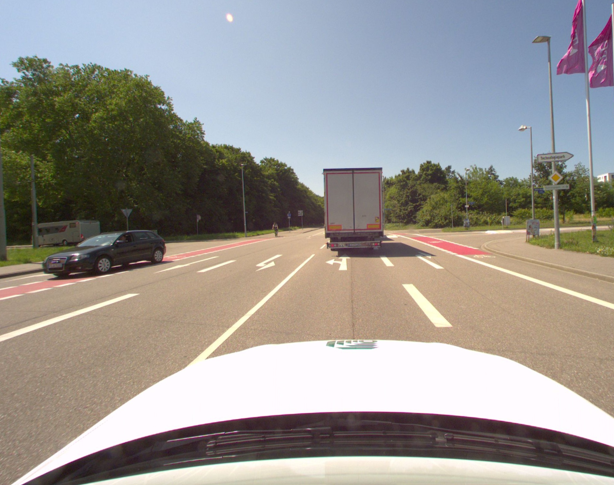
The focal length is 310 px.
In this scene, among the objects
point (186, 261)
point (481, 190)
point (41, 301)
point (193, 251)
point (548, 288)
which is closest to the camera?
point (548, 288)

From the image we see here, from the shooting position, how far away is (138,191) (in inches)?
1617

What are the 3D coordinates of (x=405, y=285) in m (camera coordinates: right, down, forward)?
(2.36, 1.00, 7.27)

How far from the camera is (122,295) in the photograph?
7.56 m

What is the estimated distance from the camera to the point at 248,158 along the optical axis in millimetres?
61247

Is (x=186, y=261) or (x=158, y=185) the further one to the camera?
(x=158, y=185)

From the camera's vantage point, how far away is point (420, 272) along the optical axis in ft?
28.4

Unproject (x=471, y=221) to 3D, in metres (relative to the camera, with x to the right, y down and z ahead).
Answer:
(21.47, -2.61, 38.49)

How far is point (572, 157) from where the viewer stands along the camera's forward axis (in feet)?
36.7

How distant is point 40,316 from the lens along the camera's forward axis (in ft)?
19.7

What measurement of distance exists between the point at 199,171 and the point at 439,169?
41.0 meters

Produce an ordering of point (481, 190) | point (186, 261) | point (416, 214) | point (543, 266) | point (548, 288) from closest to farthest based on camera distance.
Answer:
point (548, 288) → point (543, 266) → point (186, 261) → point (481, 190) → point (416, 214)

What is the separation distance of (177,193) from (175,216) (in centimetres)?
768

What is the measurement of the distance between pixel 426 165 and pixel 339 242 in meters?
46.9

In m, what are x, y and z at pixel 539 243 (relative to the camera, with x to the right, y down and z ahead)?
(10.72, 0.10, 13.23)

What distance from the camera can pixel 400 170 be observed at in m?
60.9

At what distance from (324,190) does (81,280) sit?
847 centimetres

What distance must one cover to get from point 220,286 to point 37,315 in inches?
125

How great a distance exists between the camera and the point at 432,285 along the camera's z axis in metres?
7.03

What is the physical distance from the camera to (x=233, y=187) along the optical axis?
53591mm

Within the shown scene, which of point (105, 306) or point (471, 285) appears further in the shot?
point (471, 285)

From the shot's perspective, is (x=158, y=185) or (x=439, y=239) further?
(x=158, y=185)

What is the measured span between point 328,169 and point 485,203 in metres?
36.1
